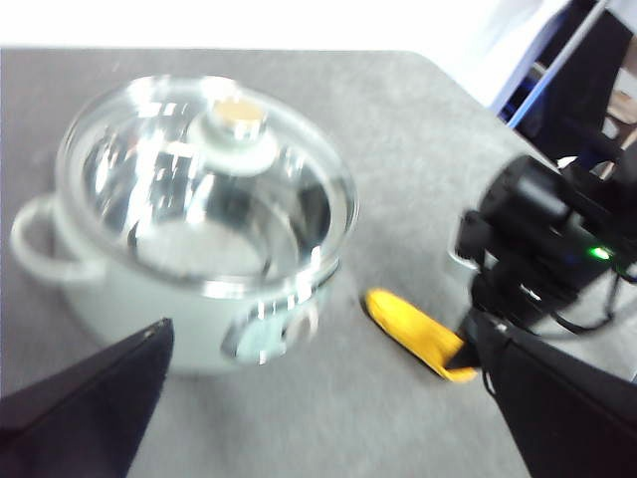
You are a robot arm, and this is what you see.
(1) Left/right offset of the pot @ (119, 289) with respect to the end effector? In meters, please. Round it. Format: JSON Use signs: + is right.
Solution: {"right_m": -0.14}
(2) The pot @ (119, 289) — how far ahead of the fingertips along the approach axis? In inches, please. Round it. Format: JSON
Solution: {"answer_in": 7}
